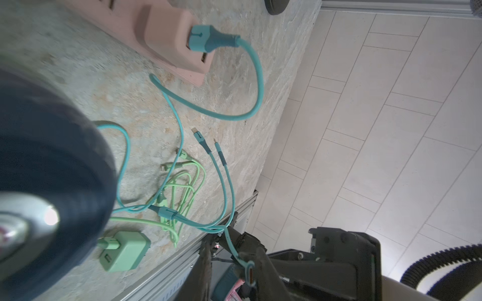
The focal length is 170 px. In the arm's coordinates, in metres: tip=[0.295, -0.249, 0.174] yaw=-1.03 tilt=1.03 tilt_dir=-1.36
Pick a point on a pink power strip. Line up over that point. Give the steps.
Pink power strip: at (161, 31)
Going straight down, the gripper lands at: (90, 151)
Offset right in the picture ≈ 0.059 m
Offset up in the picture ≈ 0.083 m
Picture right, in the arm's axes = (cos(yaw), sin(yaw)) = (cos(-1.03), sin(-1.03)) = (0.515, -0.857)
Picture up, in the arm's axes = (-sin(yaw), cos(yaw)) = (0.857, 0.515)
Move = offset right × picture right + offset up × picture up = 0.059 × (0.515, -0.857) + 0.083 × (0.857, 0.515) = (0.102, -0.008) m
New position = tip + move = (0.295, -0.249) + (0.102, -0.008) = (0.397, -0.257) m
Distance to move = √(0.102² + (-0.008)²) = 0.102 m
Lined up before moving (within 0.02 m)? 0.102 ≥ 0.02, so no
